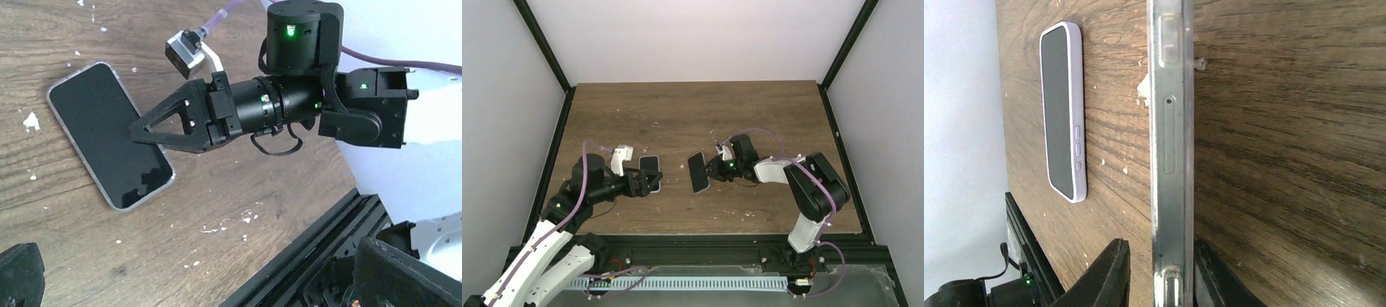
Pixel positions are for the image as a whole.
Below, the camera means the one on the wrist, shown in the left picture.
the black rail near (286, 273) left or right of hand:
Right.
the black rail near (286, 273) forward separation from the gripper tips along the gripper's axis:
27.6 centimetres.
